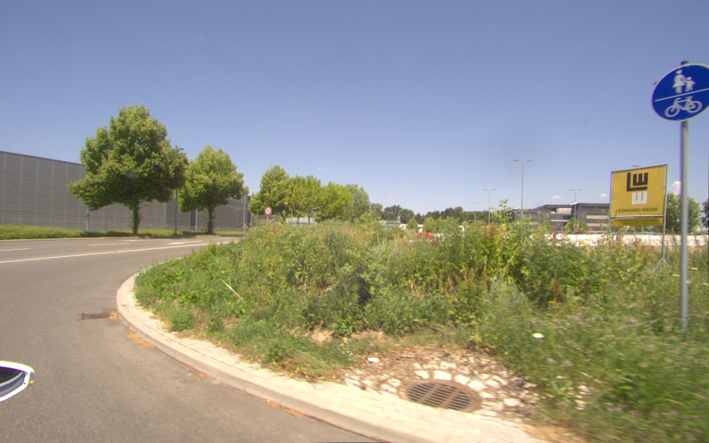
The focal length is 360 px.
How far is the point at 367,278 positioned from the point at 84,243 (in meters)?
22.0

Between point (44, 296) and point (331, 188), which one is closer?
point (44, 296)

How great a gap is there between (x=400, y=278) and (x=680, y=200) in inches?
3282

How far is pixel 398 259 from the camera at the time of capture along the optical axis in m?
7.51

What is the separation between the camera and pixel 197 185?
1443 inches

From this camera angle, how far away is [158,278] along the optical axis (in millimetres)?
8440

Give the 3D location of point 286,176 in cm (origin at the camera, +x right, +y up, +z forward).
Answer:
(-1085, 787, 5716)

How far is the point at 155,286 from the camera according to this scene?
8.00 metres

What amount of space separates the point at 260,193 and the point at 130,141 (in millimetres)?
26440

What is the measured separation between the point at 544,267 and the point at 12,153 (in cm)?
4699

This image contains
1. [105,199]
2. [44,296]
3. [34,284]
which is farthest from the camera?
[105,199]

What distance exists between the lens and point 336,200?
6226cm

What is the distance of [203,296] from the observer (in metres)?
7.22

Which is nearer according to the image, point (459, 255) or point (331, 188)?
point (459, 255)

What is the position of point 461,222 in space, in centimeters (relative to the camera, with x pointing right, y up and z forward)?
(206, 11, 702)

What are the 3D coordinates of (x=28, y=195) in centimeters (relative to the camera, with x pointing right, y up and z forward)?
(-3254, 318, 3609)

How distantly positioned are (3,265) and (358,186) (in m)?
68.0

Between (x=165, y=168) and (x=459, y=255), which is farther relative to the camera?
(x=165, y=168)

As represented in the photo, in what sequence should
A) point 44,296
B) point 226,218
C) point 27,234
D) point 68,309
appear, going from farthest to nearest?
1. point 226,218
2. point 27,234
3. point 44,296
4. point 68,309

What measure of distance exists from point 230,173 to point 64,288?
104 feet

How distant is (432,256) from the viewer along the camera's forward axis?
8271mm

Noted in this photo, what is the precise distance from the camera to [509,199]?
8612 mm

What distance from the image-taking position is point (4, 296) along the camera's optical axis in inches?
314
